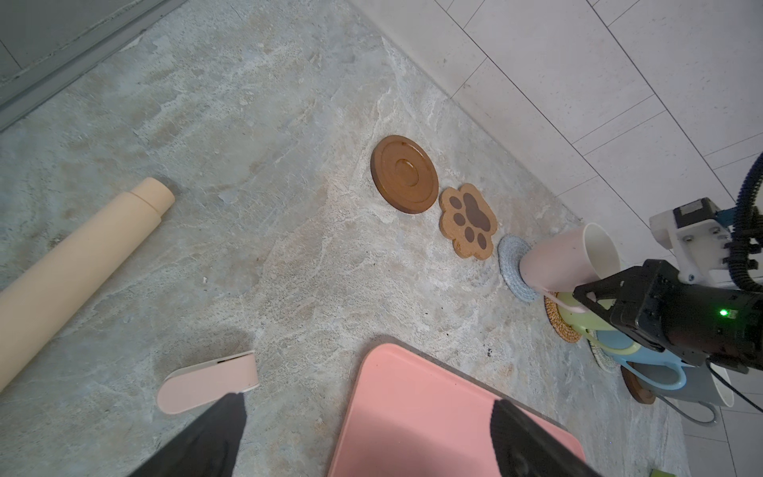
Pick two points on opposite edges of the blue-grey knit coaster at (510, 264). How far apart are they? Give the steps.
True span ≈ 10.6 cm
Edges: (512, 234), (521, 300)
Span in pixels = sqrt((521 - 512)^2 + (300 - 234)^2) = 67 px
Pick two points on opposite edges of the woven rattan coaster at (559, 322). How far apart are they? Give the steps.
True span ≈ 9.0 cm
Edges: (544, 302), (575, 342)
Span in pixels = sqrt((575 - 544)^2 + (342 - 302)^2) = 51 px
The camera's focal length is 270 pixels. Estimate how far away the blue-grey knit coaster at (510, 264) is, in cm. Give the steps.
Depth = focal length * true span / span in pixels = 270 * 10.6 / 67 = 42.7 cm
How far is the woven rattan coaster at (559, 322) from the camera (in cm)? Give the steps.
Depth = focal length * true span / span in pixels = 270 * 9.0 / 51 = 47.6 cm
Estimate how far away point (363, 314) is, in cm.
29.1
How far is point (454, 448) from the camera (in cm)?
29.4
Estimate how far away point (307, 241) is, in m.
0.285
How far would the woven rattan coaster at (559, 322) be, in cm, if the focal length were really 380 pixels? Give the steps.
Depth = focal length * true span / span in pixels = 380 * 9.0 / 51 = 67.1 cm
